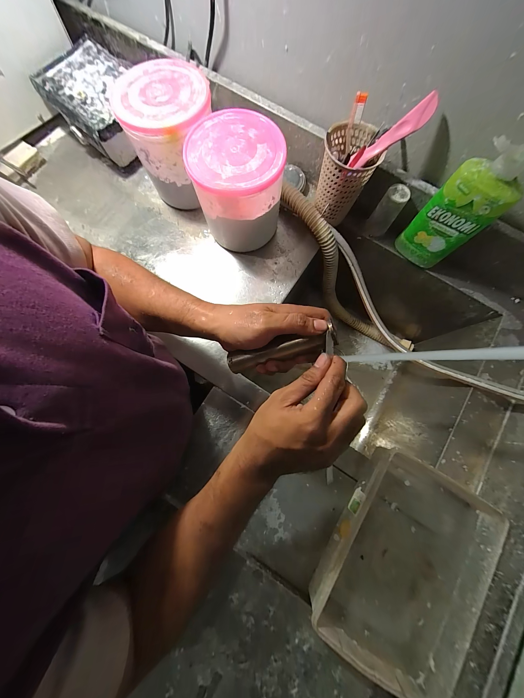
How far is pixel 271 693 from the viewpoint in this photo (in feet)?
1.084

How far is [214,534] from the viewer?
0.786 feet

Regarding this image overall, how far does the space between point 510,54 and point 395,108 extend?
134mm

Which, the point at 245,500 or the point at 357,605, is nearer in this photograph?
the point at 245,500

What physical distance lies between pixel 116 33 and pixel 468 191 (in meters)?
0.801

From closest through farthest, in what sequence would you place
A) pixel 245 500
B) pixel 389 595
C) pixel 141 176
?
pixel 245 500 < pixel 389 595 < pixel 141 176

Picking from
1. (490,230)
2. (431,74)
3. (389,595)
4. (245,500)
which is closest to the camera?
(245,500)

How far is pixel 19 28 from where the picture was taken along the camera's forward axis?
43.3cm

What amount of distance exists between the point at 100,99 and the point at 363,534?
963mm

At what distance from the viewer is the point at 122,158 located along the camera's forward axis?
1.708 ft

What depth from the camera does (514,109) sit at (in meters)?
0.316

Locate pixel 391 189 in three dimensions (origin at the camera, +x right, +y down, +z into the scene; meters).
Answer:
(0.235, -0.290, 0.424)

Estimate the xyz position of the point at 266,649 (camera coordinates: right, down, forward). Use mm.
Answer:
(6, 441, 342)

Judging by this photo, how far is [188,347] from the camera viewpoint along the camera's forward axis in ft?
1.482

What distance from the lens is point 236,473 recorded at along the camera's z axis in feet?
0.774

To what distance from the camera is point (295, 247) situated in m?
0.508

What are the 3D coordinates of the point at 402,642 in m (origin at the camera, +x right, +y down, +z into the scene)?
(0.212, 0.442, 0.351)

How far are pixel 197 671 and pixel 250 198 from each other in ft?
2.295

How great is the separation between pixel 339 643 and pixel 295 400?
36.7cm

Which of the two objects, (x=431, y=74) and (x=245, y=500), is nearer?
(x=245, y=500)

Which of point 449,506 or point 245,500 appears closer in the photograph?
point 245,500

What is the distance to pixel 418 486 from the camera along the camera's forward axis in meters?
0.402

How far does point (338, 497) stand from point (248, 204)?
51.8 centimetres
